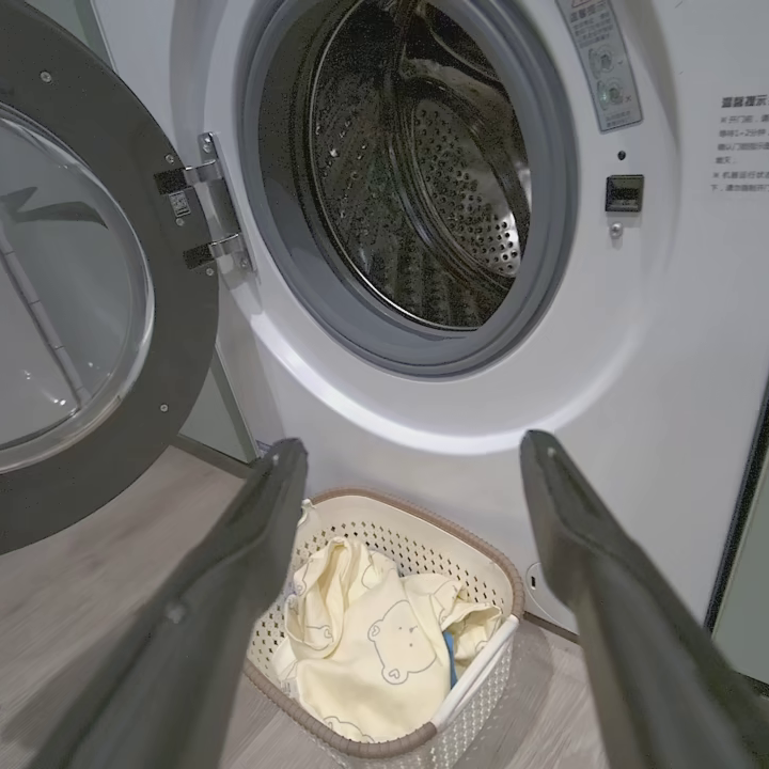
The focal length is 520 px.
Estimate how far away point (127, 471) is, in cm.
51.4
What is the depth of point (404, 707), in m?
0.462
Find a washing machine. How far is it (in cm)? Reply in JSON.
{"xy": [448, 201], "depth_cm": 43.2}
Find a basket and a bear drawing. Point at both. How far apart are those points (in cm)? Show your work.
Basket: pixel (429, 546), depth ≈ 58.9 cm
Bear drawing: pixel (405, 653), depth ≈ 48.6 cm
Difference in the image plane ≈ 7.4 cm
Depth difference = 58.9 - 48.6 = 10.3 cm
Distance = sqrt(difference in the image plane^2 + depth difference^2) = sqrt(7.4^2 + 10.3^2) = 12.7 cm
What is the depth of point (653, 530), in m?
0.419
